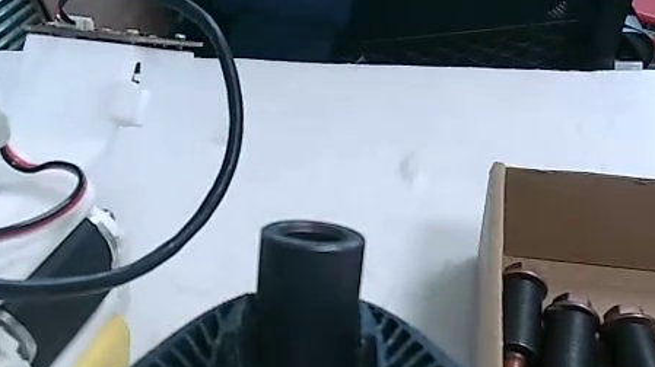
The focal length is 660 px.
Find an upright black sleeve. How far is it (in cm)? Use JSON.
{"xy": [312, 275], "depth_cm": 11.9}
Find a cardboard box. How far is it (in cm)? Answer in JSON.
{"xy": [633, 210], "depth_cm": 26.5}
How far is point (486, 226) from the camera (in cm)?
24.6
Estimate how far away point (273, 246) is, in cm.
12.1
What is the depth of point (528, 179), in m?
0.265
